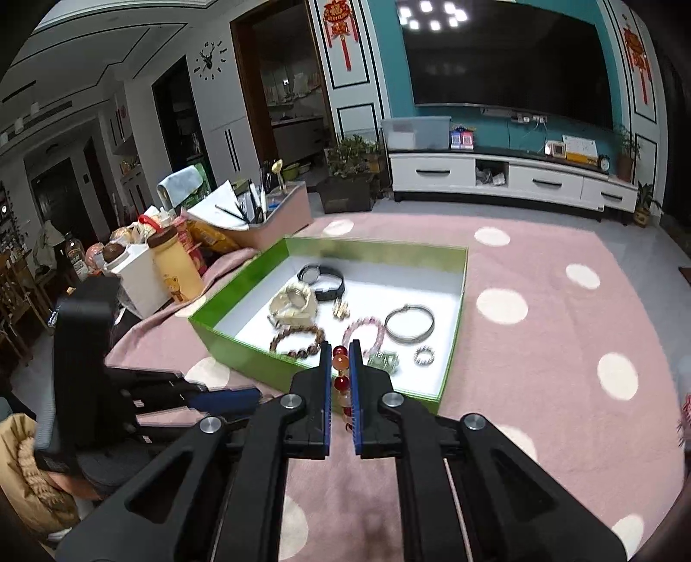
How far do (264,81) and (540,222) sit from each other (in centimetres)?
403.8

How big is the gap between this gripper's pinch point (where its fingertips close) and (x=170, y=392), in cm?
13.7

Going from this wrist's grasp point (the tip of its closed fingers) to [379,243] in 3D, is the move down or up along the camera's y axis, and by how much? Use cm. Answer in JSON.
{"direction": "up", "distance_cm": 8.5}

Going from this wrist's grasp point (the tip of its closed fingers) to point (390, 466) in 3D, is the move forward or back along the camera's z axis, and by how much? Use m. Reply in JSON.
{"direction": "forward", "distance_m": 0.048}

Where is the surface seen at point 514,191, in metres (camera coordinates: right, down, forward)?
(1.169, -0.606, 1.457)

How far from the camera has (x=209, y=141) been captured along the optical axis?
8.257 ft

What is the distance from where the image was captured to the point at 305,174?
10.895 ft

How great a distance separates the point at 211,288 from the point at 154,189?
3.527 meters

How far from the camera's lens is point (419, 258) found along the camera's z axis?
325 millimetres

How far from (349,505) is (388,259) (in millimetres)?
287

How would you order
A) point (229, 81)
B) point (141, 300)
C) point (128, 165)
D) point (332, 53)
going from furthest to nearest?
point (128, 165) > point (229, 81) > point (332, 53) > point (141, 300)

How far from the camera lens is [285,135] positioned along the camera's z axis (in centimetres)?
290.9

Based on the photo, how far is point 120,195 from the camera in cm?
301.5

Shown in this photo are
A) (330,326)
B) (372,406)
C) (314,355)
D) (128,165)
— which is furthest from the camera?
(128,165)

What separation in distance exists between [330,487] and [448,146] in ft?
6.174

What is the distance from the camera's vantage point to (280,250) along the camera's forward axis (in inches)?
16.02

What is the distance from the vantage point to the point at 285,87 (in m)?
3.329

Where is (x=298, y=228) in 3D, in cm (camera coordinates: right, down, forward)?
(-10.0, -12.2, 60.5)

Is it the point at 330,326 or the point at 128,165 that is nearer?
the point at 330,326

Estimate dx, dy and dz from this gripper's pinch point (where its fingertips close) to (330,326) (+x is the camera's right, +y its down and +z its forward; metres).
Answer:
(-0.015, 0.020, 0.200)

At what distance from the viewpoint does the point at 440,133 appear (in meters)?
1.481

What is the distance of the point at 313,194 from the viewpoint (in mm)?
2498

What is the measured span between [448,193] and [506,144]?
661 mm

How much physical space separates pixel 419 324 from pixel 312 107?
4.189 meters

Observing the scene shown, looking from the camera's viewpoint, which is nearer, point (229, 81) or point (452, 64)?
point (452, 64)

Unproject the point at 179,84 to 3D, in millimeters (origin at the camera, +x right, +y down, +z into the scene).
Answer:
(-2358, -2844, 2497)

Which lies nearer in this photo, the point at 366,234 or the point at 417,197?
the point at 366,234
